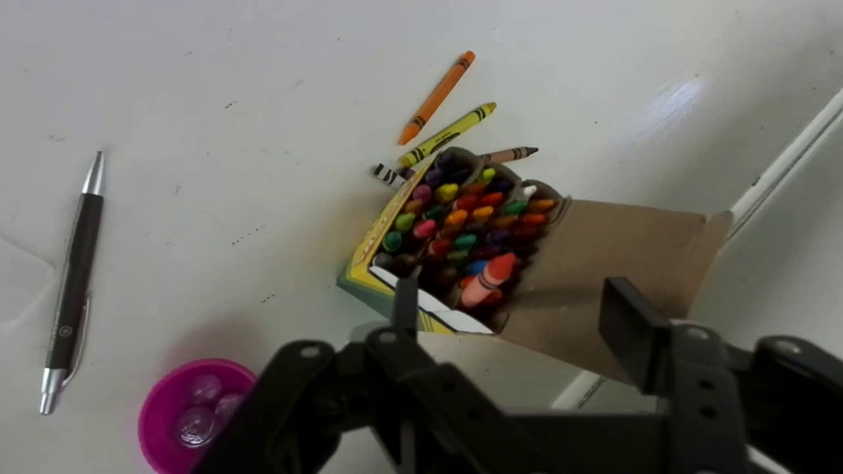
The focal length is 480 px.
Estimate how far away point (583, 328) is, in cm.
17.8
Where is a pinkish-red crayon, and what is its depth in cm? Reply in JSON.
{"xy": [487, 282], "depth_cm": 19.4}
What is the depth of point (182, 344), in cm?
26.8
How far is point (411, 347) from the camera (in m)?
0.119
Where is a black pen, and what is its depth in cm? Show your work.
Location: (78, 276)
Edge pixels: (53, 411), (103, 152)
Apparent size = √((103 - 53)² + (411 - 152)²) = 264 px
Real size ≈ 13.7 cm
Distance from the camera = focal length × real size / apparent size = 480 × 13.7 / 264 = 24.9 cm
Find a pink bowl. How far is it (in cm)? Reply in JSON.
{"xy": [151, 418], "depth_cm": 23.4}
